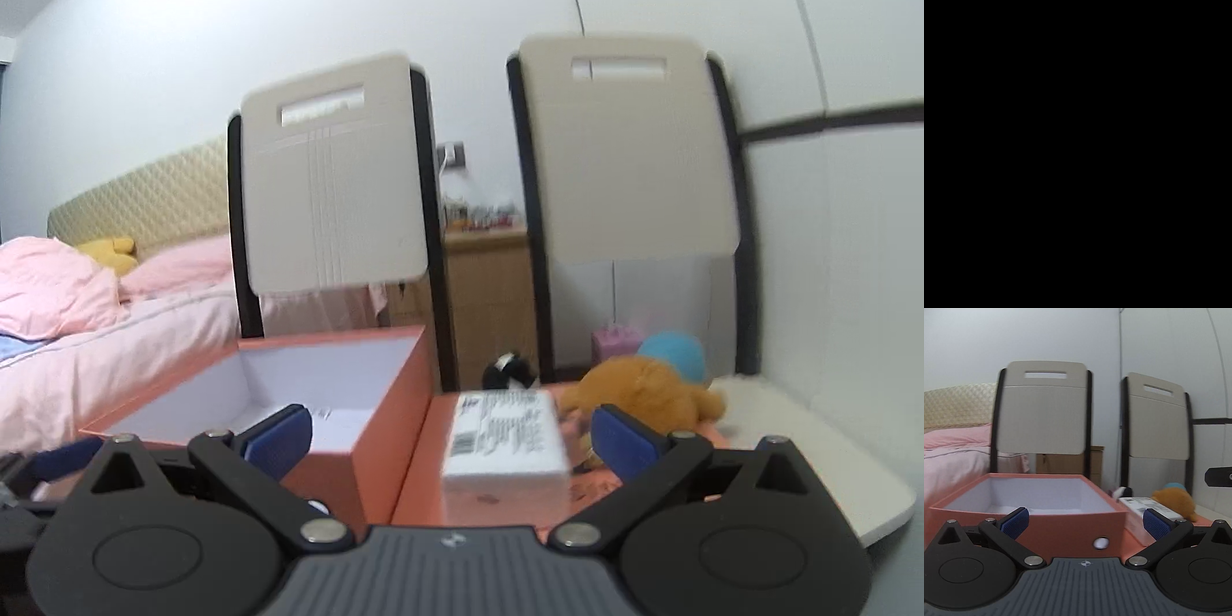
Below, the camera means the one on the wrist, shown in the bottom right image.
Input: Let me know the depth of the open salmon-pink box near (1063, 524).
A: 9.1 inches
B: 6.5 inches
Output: A
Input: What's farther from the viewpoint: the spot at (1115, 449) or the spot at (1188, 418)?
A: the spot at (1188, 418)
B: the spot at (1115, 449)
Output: B
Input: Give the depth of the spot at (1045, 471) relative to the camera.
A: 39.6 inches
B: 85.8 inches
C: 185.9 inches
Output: A
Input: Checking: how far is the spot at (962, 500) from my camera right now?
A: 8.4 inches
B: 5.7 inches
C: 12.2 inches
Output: C
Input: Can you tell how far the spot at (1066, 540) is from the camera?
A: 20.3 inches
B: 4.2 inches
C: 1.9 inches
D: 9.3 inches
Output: D
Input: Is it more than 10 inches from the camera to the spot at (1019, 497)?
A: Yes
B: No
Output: A
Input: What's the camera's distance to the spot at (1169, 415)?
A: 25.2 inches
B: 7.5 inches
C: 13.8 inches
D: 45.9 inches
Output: A
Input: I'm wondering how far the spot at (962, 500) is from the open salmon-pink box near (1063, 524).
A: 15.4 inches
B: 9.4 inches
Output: B
